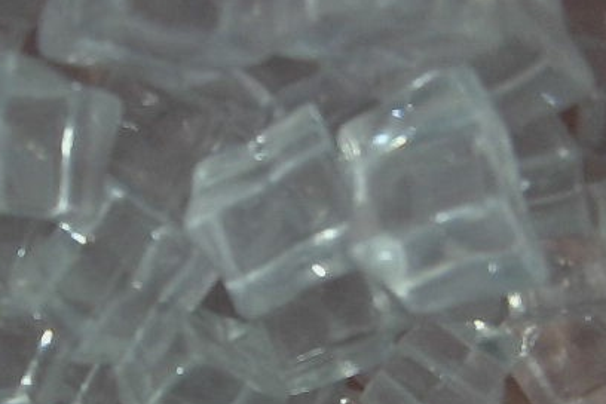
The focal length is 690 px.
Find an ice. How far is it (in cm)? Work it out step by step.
Position in the image: (268, 211)
Edges: (204, 250), (342, 180)
Span in the image = sqrt((342 - 204)^2 + (250 - 180)^2) = 155 px
Actual span: about 2.3 cm
Distance from the camera = focal length * actual span / span in the image = 690 * 2.3 / 155 = 10.2 cm
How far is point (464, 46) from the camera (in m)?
0.087
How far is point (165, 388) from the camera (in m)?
0.116
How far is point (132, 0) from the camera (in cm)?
8.5
